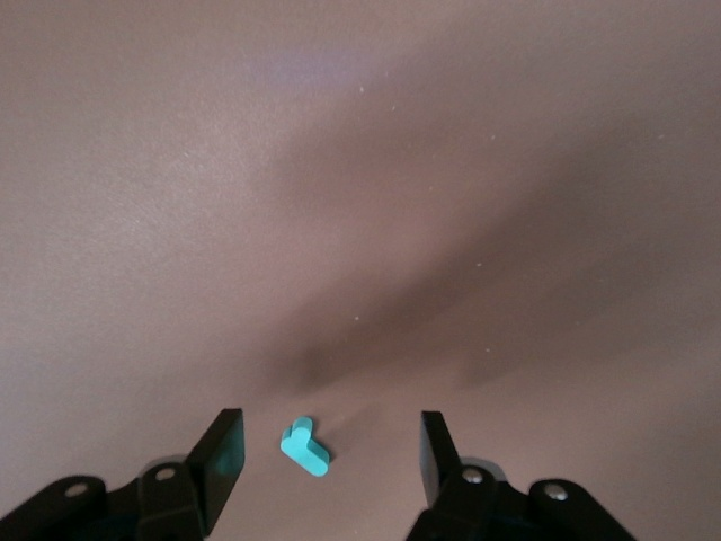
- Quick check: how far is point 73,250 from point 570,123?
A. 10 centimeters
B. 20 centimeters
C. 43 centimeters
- B. 20 centimeters
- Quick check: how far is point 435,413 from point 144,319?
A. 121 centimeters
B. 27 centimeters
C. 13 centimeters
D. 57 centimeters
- C. 13 centimeters
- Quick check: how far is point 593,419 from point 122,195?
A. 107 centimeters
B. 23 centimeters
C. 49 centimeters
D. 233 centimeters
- B. 23 centimeters
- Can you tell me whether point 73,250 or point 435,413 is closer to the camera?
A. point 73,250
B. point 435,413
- B. point 435,413
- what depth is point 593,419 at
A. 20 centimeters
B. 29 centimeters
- A. 20 centimeters
